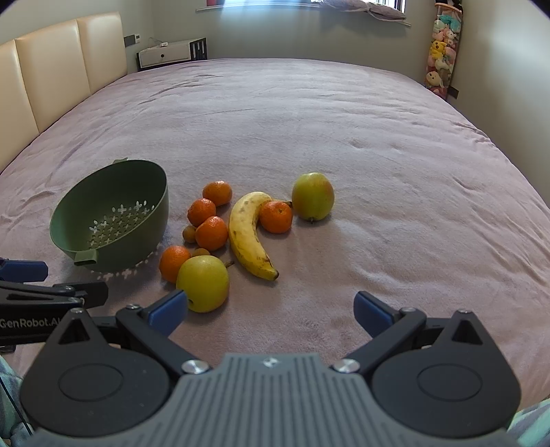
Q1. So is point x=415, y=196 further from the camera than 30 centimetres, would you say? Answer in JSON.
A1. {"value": true}

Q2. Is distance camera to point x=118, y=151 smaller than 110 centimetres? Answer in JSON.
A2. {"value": true}

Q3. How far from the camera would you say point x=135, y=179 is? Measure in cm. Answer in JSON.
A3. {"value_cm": 37.6}

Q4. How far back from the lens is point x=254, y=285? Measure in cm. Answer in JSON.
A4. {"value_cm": 30.7}

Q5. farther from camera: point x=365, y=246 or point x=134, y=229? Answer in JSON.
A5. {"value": "point x=365, y=246"}

